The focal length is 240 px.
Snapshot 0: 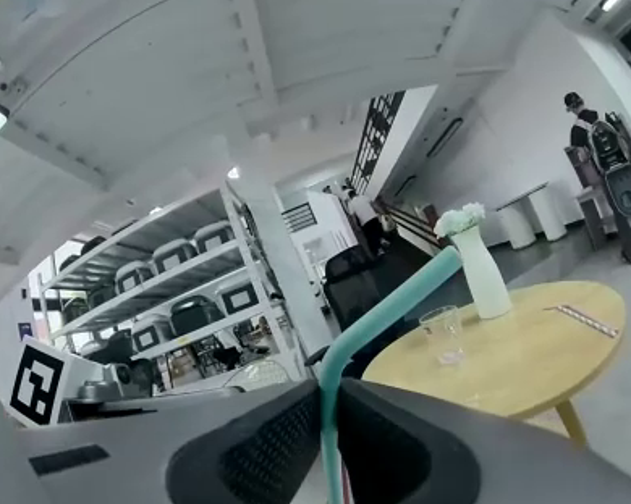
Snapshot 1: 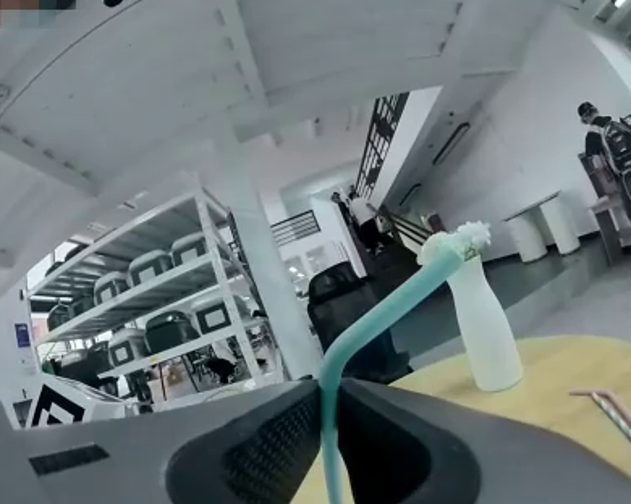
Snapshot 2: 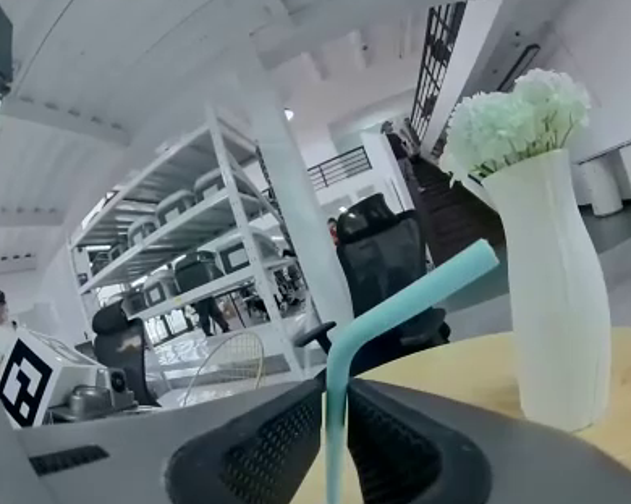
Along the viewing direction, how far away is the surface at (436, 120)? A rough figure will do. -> 15ft.
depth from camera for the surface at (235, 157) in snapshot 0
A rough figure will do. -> 7ft.
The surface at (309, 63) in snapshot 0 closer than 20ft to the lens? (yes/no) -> Yes.
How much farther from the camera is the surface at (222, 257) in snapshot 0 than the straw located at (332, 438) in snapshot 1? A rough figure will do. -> 5ft.
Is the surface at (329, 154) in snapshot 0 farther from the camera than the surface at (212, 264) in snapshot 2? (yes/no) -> Yes.
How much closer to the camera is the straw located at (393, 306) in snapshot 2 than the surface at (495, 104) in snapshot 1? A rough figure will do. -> 9ft.
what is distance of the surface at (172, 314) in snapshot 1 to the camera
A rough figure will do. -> 5ft.
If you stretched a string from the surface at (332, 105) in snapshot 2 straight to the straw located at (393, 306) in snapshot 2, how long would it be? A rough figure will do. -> 25ft.
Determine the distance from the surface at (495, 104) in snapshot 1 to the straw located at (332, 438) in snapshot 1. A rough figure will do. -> 14ft.
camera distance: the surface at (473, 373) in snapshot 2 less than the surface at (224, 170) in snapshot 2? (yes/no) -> Yes.
